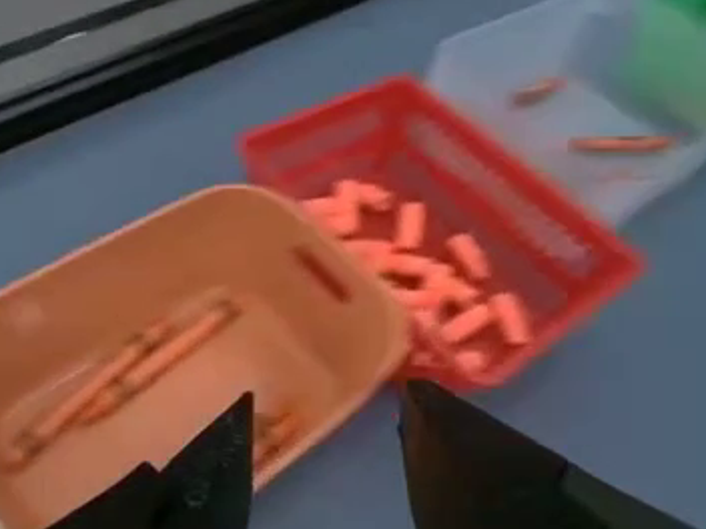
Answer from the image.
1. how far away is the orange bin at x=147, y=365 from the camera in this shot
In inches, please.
The camera is 10.1 in from the orange bin at x=147, y=365.
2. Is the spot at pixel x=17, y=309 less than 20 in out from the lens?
yes
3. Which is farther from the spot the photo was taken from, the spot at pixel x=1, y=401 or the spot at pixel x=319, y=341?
The spot at pixel x=319, y=341 is further away.
